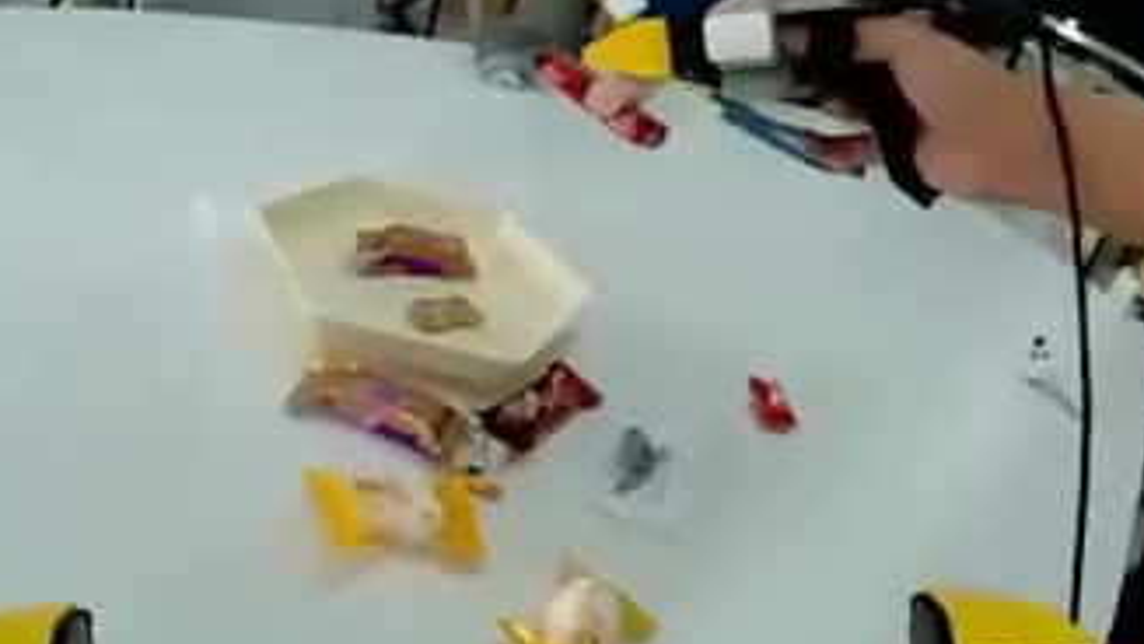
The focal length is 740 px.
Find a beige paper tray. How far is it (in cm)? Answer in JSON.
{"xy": [526, 292], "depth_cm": 50.6}
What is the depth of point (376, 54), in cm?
101.0
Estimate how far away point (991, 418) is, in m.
0.573
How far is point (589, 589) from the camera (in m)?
0.276
